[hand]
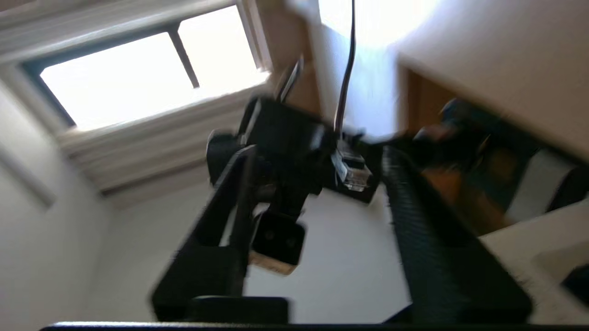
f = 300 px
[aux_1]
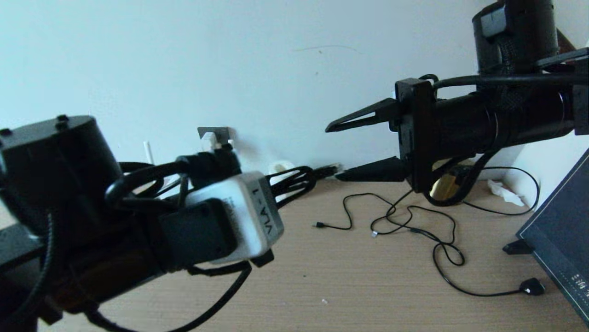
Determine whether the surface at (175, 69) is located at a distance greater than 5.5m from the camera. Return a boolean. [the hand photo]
false
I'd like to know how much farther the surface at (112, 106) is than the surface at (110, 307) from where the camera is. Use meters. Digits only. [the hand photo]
0.48
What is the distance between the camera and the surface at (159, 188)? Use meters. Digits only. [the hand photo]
2.81
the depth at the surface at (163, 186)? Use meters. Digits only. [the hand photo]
2.81
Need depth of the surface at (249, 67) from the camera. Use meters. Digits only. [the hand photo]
2.57
